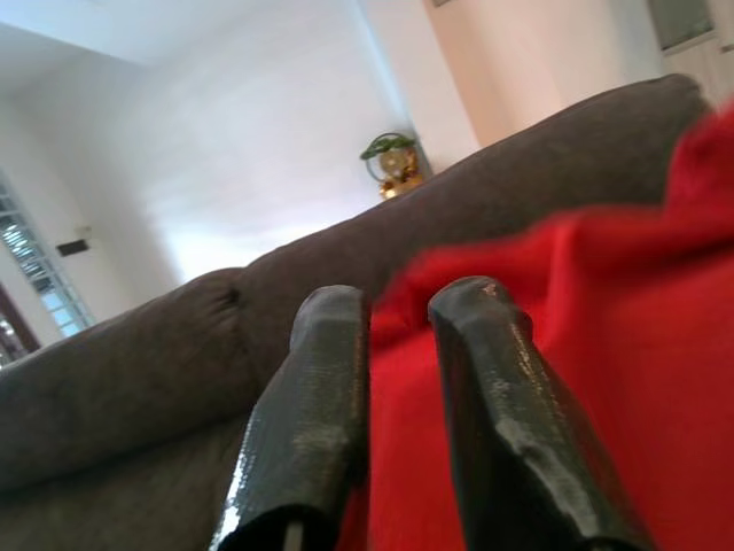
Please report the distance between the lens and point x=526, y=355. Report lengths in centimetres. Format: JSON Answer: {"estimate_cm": 6.7}
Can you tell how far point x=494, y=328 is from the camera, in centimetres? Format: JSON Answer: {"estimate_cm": 7.3}
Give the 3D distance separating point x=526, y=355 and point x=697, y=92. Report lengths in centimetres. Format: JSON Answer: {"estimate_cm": 62.7}
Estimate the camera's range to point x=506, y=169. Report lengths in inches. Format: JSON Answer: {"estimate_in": 21.6}
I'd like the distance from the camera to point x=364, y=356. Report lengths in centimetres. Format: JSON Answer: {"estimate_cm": 7.0}
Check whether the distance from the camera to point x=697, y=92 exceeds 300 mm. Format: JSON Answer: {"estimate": true}
